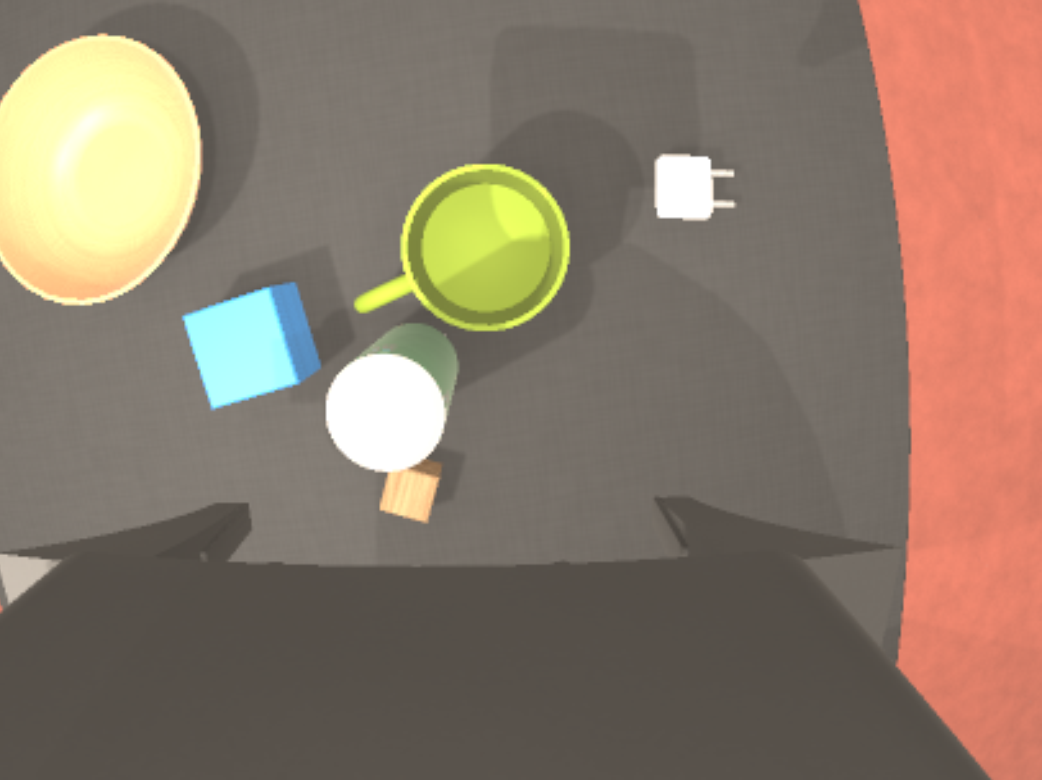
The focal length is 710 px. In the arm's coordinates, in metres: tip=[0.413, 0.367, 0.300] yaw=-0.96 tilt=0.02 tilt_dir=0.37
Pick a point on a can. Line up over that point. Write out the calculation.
Can: at (393, 398)
Going straight down, the gripper lands at: (476, 332)
Gap right in the image ≈ -0.032 m
Gap up in the image ≈ -0.011 m
Image right, in the arm's axes = (cos(yaw), sin(yaw)) = (cos(-0.96), sin(-0.96)) = (0.574, -0.819)
Image up, in the arm's axes = (-sin(yaw), cos(yaw)) = (0.819, 0.574)
Move = gap right × image right + gap up × image up = -0.032 × (0.574, -0.819) + (-0.011) × (0.819, 0.574) = (-0.027, 0.020) m
Goal = tip + move = (0.413, 0.367) + (-0.027, 0.020) = (0.386, 0.387) m
Length of the move = √((-0.027)² + 0.020²) = 0.034 m
Lined up already (within 0.02 m)? 0.034 ≥ 0.02, so no
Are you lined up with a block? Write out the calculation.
Block: at (411, 491)
Going straight down, the gripper lands at: (476, 332)
Gap right in the image ≈ -0.040 m
Gap up in the image ≈ -0.090 m
Image right, in the arm's axes = (cos(yaw), sin(yaw)) = (cos(-0.96), sin(-0.96)) = (0.574, -0.819)
Image up, in the arm's axes = (-sin(yaw), cos(yaw)) = (0.819, 0.574)
Move = gap right × image right + gap up × image up = -0.040 × (0.574, -0.819) + (-0.090) × (0.819, 0.574) = (-0.097, -0.019) m
Goal = tip + move = (0.413, 0.367) + (-0.097, -0.019) = (0.316, 0.348) m
Length of the move = √((-0.097)² + (-0.019)²) = 0.099 m
Lined up (within 0.02 m)? 0.099 ≥ 0.02, so no
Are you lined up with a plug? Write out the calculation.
Plug: at (686, 186)
Going straight down, the gripper lands at: (476, 332)
Gap right in the image ≈ 0.125 m
Gap up in the image ≈ 0.087 m
Image right, in the arm's axes = (cos(yaw), sin(yaw)) = (cos(-0.96), sin(-0.96)) = (0.574, -0.819)
Image up, in the arm's axes = (-sin(yaw), cos(yaw)) = (0.819, 0.574)
Move = gap right × image right + gap up × image up = 0.125 × (0.574, -0.819) + 0.087 × (0.819, 0.574) = (0.143, -0.052) m
Goal = tip + move = (0.413, 0.367) + (0.143, -0.052) = (0.556, 0.315) m
Length of the move = √(0.143² + (-0.052)²) = 0.152 m
Lined up (within 0.02 m)? 0.152 ≥ 0.02, so no
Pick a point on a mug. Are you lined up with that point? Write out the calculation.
Mug: at (481, 250)
Going straight down, the gripper lands at: (476, 332)
Gap right in the image ≈ 0.005 m
Gap up in the image ≈ 0.050 m
Image right, in the arm's axes = (cos(yaw), sin(yaw)) = (cos(-0.96), sin(-0.96)) = (0.574, -0.819)
Image up, in the arm's axes = (-sin(yaw), cos(yaw)) = (0.819, 0.574)
Move = gap right × image right + gap up × image up = 0.005 × (0.574, -0.819) + 0.050 × (0.819, 0.574) = (0.044, 0.025) m
Goal = tip + move = (0.413, 0.367) + (0.044, 0.025) = (0.457, 0.392) m
Length of the move = √(0.044² + 0.025²) = 0.051 m
Lined up (within 0.02 m)? 0.051 ≥ 0.02, so no
